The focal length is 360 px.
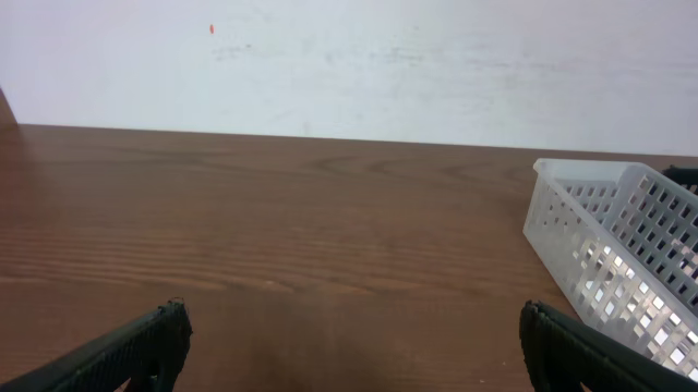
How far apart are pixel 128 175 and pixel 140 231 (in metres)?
0.134

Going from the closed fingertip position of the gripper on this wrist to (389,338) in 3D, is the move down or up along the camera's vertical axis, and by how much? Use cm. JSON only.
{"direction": "down", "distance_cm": 8.1}

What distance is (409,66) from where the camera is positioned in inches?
21.14

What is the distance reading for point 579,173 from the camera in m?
0.379

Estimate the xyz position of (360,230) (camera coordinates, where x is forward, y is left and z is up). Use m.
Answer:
(0.403, -0.010, -0.038)

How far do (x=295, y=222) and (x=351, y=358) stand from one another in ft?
0.588

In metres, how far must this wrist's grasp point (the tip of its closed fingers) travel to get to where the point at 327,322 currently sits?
0.212

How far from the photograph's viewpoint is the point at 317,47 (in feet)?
1.696

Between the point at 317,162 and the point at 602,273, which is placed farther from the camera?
the point at 317,162

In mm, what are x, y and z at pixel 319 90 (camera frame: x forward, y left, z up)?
(553, 51, 165)

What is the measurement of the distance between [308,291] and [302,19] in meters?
0.379

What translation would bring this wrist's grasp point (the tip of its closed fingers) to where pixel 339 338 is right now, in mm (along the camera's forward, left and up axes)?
(188, 9, -80)

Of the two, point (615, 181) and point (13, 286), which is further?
point (615, 181)

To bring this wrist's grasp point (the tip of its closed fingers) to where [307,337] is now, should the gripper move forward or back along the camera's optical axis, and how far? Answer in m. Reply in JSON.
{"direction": "forward", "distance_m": 0.187}

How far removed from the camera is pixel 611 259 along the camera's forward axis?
0.870 ft

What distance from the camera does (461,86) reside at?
0.556 metres

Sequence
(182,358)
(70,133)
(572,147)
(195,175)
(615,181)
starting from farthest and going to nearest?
1. (572,147)
2. (70,133)
3. (195,175)
4. (615,181)
5. (182,358)

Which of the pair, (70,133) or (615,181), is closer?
(615,181)

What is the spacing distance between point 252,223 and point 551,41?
0.501 meters

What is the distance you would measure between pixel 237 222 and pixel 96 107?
365 millimetres

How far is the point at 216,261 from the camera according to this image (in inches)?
13.65

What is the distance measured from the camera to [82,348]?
6.6cm

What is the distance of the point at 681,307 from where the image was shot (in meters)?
0.214

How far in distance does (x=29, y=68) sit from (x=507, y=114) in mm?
744

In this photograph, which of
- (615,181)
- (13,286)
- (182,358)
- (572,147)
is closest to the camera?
(182,358)

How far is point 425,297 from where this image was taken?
0.324 m

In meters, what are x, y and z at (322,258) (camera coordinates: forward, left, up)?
(0.360, 0.030, -0.063)
